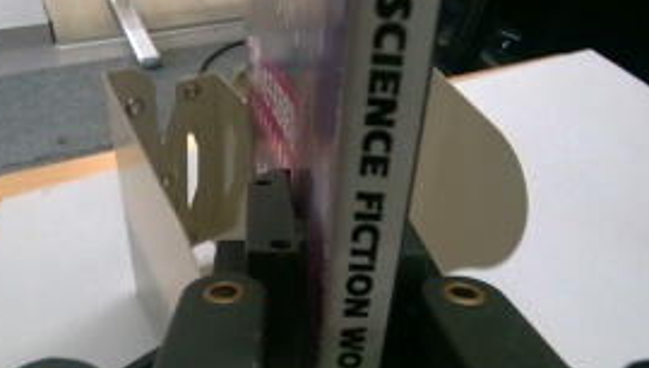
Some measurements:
- Camera-to-spot at pixel x=78, y=61 range? Round it.
- 1.6 m
- Check: the spot at pixel x=626, y=49 nearer than 2.4 m to camera?
- Yep
- closest to cam between the spot at pixel x=549, y=215 and the spot at pixel x=56, y=3?
- The spot at pixel x=549, y=215
- The spot at pixel x=222, y=51 or the spot at pixel x=395, y=13: which one is nearer the camera?
- The spot at pixel x=395, y=13
- Estimate, in the real 3D scene, the distance from the spot at pixel x=626, y=49 to the spot at pixel x=395, y=13. Round it.
- 1.6 m
- The spot at pixel x=32, y=232 — depth? Round it.
- 0.4 m
